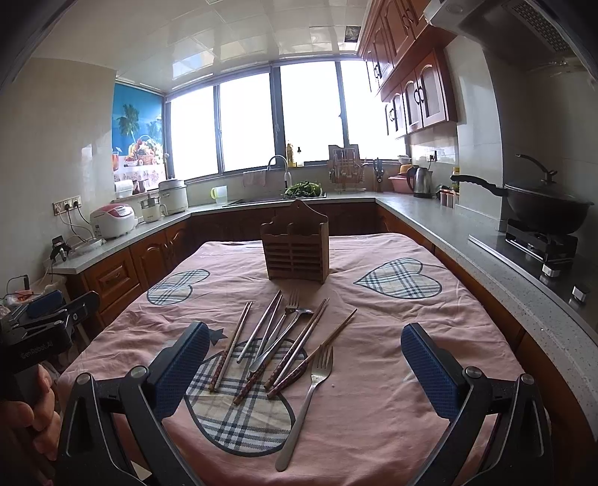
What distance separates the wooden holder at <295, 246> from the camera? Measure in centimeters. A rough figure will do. Estimated at 49cm.
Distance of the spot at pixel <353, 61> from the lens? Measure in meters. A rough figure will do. Maybe 1.55m.
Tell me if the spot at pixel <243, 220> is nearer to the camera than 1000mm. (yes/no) No
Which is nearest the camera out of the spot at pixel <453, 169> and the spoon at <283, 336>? the spoon at <283, 336>
